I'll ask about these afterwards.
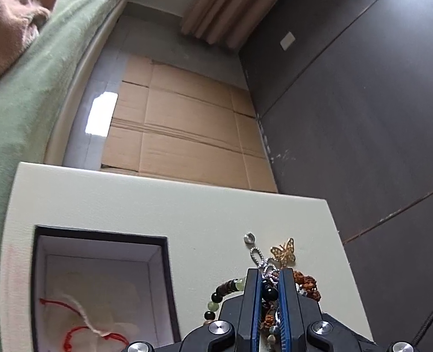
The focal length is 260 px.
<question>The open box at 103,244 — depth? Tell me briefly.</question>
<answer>Depth: 0.185 metres.</answer>
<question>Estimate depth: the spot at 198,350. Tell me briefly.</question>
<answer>Looks like 0.066 metres.</answer>
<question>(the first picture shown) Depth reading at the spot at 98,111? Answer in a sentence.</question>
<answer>I'd estimate 0.883 metres.</answer>
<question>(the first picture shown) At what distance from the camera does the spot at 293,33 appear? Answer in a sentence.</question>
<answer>I'd say 1.174 metres.</answer>
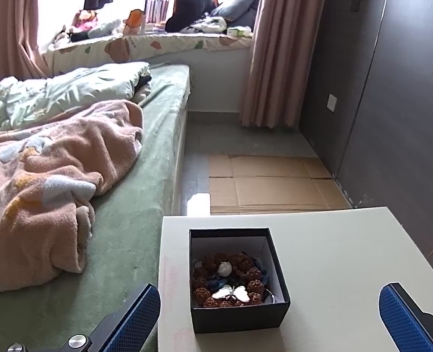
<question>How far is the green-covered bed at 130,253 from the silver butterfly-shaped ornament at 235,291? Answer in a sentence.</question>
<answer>That's roughly 0.174 metres.</answer>
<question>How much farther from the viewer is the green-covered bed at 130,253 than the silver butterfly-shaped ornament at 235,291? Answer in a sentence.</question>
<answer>My estimate is 0.084 metres.</answer>
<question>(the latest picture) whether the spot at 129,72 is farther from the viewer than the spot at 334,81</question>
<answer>no</answer>
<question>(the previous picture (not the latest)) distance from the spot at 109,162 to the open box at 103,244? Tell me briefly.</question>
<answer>0.667 metres or so.</answer>
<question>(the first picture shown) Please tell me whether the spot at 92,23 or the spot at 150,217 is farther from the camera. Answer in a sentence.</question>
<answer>The spot at 92,23 sits farther back.</answer>
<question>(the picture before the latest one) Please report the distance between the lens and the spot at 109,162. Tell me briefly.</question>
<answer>Roughly 0.794 metres.</answer>
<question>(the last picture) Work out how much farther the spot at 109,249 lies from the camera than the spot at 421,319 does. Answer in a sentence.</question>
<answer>I'd say 0.305 metres.</answer>
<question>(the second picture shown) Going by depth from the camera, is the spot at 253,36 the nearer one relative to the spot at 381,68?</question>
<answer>no</answer>
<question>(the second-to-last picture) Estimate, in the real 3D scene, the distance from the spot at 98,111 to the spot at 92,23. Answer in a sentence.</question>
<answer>I get 0.434 metres.</answer>
